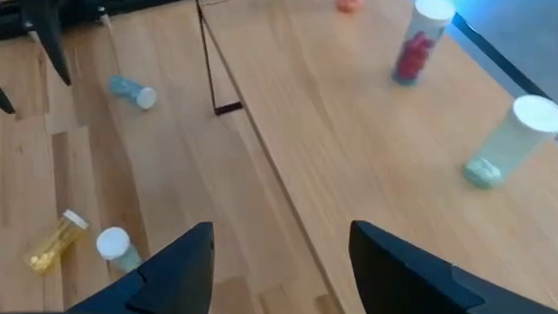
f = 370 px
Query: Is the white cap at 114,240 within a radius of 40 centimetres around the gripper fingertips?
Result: Yes
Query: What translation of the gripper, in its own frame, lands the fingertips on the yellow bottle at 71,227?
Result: Left 19.7 centimetres, then down 12.6 centimetres, then forward 23.0 centimetres
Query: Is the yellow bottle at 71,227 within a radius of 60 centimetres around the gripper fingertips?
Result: Yes
